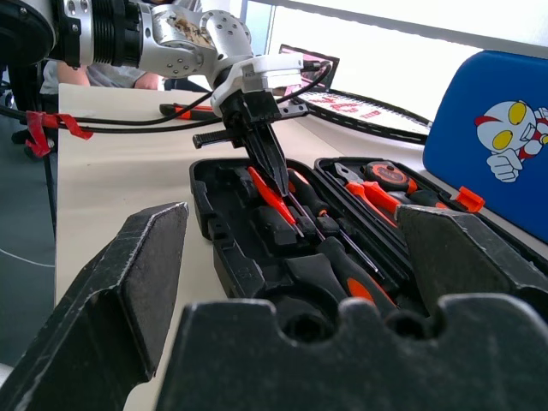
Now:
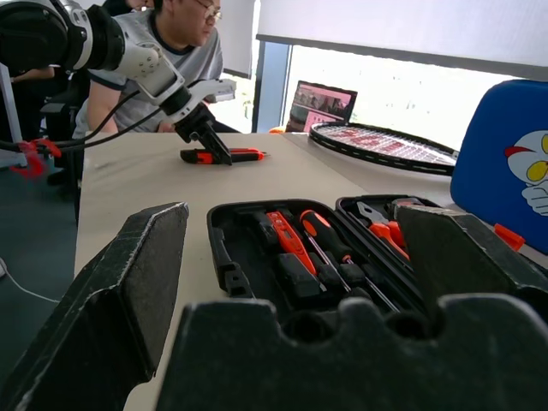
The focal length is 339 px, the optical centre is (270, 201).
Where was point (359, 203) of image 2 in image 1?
[336, 164]
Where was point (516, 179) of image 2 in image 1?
[483, 147]
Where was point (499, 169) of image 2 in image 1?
[469, 137]
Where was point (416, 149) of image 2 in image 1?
[393, 118]
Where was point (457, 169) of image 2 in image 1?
[430, 138]
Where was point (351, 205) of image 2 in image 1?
[329, 165]
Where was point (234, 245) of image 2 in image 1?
[215, 197]
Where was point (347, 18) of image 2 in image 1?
out of view
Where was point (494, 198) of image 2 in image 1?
[462, 165]
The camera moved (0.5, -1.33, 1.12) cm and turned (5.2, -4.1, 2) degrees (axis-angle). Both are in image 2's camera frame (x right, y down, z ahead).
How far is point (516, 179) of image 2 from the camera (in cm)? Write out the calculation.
Match in image 1: (483, 147)
Lens distortion: small
With the camera's turn undone = (483, 147) rotated by (-5.2, 4.1, -2) degrees = (514, 168)
Disparity in y = 168 - 179 = -11 px
Pixels from centre = 168 - 201 = -33 px
Depth = (focal length * move down - pixels from centre * move ahead) / disparity = (339 * (-1.33) - (-33) * 1.12) / (-11) = (-450.87 - (-36.96)) / (-11) = -413.91 / (-11) = 37.6 cm
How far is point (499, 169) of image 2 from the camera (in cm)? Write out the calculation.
Match in image 1: (469, 137)
Lens distortion: small
With the camera's turn undone = (469, 137) rotated by (-5.2, 4.1, -2) degrees = (498, 159)
Disparity in y = 159 - 169 = -10 px
Pixels from centre = 159 - 201 = -42 px
Depth = (focal length * move down - pixels from centre * move ahead) / disparity = (339 * (-1.33) - (-42) * 1.12) / (-10) = (-450.87 - (-47.04)) / (-10) = -403.83 / (-10) = 40.4 cm
